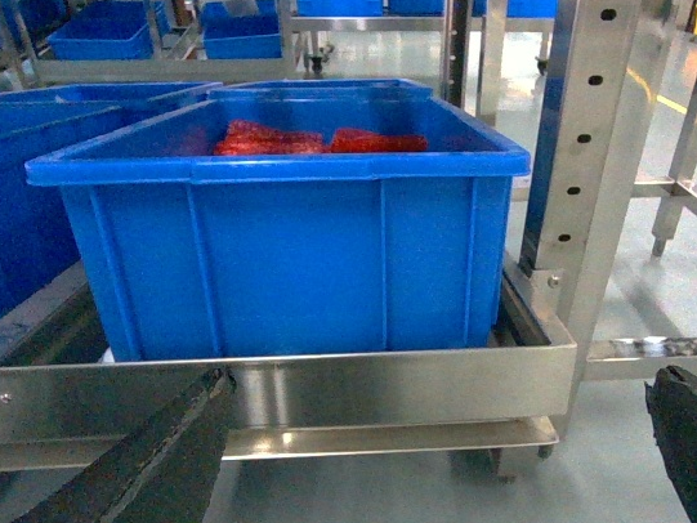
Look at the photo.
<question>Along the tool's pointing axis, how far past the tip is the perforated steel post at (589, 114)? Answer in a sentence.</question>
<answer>The gripper's remaining advance to be level with the perforated steel post at (589, 114) is 37.3 cm.</answer>
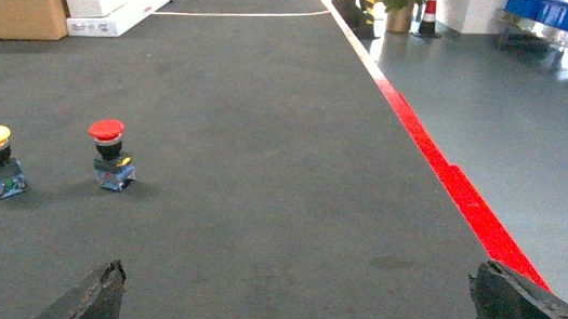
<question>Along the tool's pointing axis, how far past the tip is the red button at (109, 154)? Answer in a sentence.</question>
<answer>The gripper's remaining advance to be level with the red button at (109, 154) is 36.1 cm.</answer>
